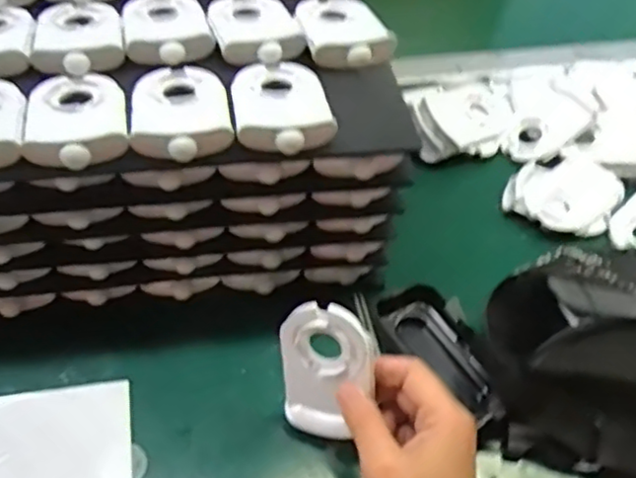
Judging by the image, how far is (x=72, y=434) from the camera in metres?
0.41

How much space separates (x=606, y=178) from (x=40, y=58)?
454mm

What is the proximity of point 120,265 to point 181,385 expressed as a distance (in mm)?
90

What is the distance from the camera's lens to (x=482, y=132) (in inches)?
24.62

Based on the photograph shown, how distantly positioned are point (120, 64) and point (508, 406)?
1.078 ft

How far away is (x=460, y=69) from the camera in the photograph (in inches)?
28.22

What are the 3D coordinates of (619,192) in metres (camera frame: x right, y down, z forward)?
(0.253, -0.039, 0.581)

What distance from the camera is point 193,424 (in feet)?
1.41

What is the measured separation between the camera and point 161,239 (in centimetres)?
43.8

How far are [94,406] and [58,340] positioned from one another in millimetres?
65

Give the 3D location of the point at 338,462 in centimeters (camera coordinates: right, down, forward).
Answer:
(1.3, 13.9, 41.7)

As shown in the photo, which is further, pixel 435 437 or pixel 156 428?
pixel 156 428

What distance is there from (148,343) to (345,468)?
16.4cm

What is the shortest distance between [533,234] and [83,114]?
36.1cm

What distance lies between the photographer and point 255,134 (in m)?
0.40

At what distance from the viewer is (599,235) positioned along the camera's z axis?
562 mm

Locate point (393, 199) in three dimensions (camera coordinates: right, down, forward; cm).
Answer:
(5.0, -2.6, 44.8)

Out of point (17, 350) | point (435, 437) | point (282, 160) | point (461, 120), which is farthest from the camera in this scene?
point (461, 120)

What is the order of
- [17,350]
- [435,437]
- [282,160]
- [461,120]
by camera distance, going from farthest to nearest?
[461,120], [17,350], [282,160], [435,437]

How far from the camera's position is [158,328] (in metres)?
0.48

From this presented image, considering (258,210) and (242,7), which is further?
(242,7)

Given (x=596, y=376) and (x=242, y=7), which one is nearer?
(x=596, y=376)

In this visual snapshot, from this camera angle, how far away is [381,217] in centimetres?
46.8
